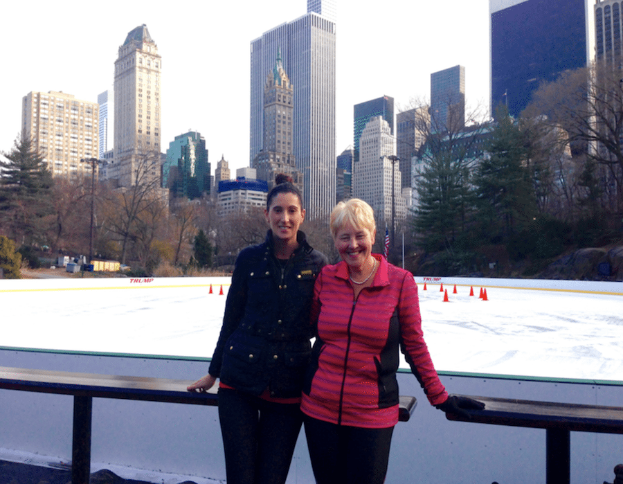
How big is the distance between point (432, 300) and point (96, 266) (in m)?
23.6

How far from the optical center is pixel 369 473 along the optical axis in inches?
72.3

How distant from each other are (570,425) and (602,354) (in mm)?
4062

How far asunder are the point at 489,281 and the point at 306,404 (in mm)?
16913

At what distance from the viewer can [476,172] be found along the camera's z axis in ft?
111

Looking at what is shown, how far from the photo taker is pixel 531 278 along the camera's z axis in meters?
25.5

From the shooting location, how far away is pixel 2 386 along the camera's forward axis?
2643mm

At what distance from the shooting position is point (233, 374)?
6.57ft

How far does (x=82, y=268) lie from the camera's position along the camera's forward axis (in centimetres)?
2830

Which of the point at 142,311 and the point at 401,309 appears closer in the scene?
the point at 401,309

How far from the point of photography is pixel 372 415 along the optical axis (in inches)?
73.3

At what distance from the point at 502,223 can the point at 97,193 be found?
119ft

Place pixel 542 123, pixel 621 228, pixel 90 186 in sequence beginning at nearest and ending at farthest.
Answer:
pixel 621 228 < pixel 542 123 < pixel 90 186

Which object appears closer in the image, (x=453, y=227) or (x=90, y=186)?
(x=453, y=227)

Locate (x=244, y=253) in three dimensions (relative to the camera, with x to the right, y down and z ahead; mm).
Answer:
(-275, 48, 2115)

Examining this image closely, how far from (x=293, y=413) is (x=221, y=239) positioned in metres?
50.6

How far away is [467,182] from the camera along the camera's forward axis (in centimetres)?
3334

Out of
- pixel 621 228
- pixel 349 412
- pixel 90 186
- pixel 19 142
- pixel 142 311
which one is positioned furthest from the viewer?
pixel 90 186

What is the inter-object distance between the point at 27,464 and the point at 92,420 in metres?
0.48

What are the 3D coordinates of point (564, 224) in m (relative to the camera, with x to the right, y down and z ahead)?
(13.10, -0.90, 26.92)

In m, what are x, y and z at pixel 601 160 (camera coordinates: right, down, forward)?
(15.38, -4.34, 27.61)

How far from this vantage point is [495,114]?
37031mm
